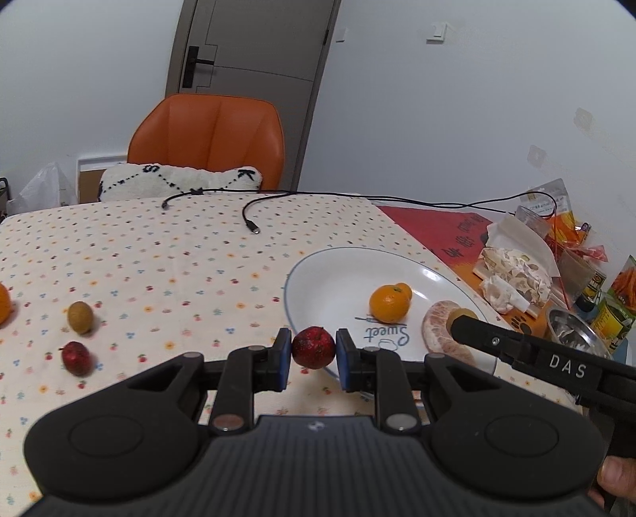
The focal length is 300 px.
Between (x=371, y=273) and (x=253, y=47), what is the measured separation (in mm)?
1561

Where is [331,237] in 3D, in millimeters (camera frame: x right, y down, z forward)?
(23, -42, 430)

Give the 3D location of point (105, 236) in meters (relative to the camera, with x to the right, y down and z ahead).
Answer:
(-0.271, -0.038, 0.309)

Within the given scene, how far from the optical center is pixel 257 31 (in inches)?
47.33

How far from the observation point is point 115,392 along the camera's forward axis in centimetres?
6.1

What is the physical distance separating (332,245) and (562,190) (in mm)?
637

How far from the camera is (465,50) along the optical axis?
0.740 metres

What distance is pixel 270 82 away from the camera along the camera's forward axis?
1.423 m

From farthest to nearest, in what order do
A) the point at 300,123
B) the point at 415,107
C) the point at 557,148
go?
1. the point at 300,123
2. the point at 415,107
3. the point at 557,148

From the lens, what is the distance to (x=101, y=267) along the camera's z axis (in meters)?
0.262

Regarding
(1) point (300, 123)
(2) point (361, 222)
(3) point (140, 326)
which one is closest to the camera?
(3) point (140, 326)

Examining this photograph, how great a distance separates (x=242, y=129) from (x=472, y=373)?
862 mm

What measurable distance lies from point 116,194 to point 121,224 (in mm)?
409

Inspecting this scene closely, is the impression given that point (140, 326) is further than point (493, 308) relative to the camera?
No

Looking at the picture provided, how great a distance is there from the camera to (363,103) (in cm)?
125.6

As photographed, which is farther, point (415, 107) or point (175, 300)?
point (415, 107)

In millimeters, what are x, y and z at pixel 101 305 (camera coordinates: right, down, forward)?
(-198, 36, 220)

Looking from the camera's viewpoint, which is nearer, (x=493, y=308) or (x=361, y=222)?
(x=493, y=308)

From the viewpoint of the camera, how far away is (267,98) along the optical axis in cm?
147.0

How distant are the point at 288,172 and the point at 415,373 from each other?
6.046ft

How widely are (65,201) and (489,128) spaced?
5.983ft

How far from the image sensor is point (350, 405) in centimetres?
20.3

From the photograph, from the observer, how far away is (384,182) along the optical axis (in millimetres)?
1211
